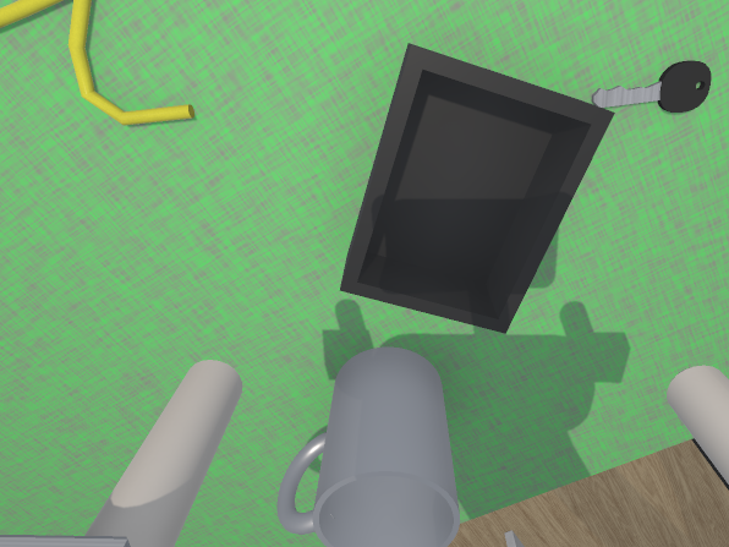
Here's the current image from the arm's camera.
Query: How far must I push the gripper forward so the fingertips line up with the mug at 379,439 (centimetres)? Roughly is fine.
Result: 7 centimetres
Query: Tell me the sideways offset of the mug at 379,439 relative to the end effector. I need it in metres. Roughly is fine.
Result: 0.02 metres to the left
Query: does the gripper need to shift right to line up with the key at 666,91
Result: yes
